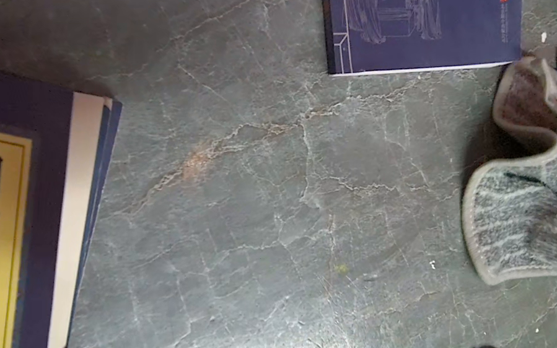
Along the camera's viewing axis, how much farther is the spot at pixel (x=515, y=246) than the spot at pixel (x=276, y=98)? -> The spot at pixel (x=515, y=246) is farther by 7 cm.
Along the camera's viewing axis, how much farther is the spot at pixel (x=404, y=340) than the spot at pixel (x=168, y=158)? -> The spot at pixel (x=404, y=340) is farther by 6 cm.
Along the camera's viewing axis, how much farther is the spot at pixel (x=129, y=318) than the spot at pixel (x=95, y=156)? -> The spot at pixel (x=129, y=318) is farther by 4 cm.
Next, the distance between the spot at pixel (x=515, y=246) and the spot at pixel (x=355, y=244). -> Best guess: 13 cm.
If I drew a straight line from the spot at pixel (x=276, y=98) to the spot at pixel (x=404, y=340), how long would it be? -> Straight line: 16 cm.
